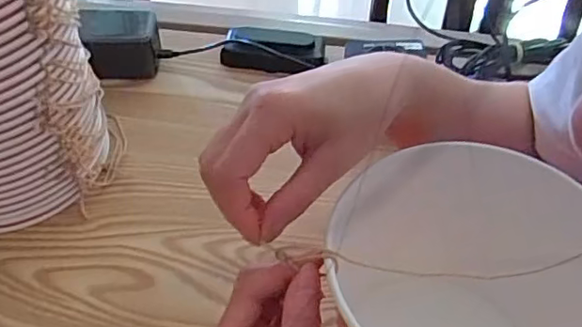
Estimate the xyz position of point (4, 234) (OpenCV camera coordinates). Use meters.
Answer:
(-0.224, 0.055, 0.453)

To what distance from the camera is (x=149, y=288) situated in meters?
0.428

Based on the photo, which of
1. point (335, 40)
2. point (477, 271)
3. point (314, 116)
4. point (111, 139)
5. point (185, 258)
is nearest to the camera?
point (314, 116)

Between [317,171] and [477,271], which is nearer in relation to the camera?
[317,171]

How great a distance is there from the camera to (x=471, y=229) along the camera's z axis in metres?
0.398

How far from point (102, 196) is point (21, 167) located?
7.2 cm

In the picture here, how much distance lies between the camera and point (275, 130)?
289 mm

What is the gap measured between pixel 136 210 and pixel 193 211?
4.7cm

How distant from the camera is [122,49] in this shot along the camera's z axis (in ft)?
1.838

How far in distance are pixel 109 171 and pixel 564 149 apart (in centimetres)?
35.8

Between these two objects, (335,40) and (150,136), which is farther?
(335,40)

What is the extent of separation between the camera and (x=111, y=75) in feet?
1.902

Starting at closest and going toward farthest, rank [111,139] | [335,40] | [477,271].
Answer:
[477,271], [111,139], [335,40]

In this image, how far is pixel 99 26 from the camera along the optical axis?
1.868 feet

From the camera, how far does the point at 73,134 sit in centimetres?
44.1

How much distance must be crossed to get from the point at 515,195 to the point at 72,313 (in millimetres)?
318

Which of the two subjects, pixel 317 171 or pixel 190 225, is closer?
pixel 317 171

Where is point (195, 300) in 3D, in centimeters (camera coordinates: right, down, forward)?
(-7.0, 10.0, 42.3)

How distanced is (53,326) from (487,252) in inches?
12.02

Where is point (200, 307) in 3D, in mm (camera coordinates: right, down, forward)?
(-65, 104, 419)

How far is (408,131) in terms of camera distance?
1.132ft

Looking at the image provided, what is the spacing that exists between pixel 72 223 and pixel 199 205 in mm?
101

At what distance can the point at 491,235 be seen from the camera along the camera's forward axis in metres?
0.395
